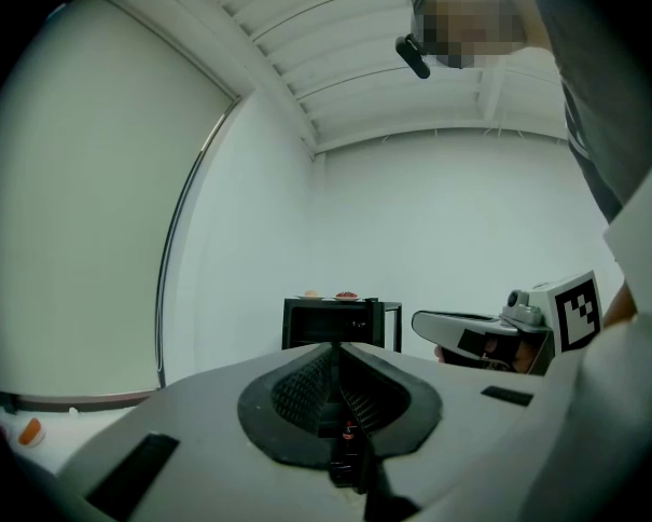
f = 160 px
Query: whats closer to the camera pixel column 336, row 167 or pixel column 233, row 134
Result: pixel column 233, row 134
Query: whats closer to the camera pixel column 475, row 187 or pixel column 355, row 325
Result: pixel column 355, row 325
Query: whats closer to the camera pixel column 396, row 263 or pixel column 344, row 222
Result: pixel column 396, row 263
Query: What's the range from the camera to pixel column 372, row 181, in feet? Leave out the unit.
Result: 4.7
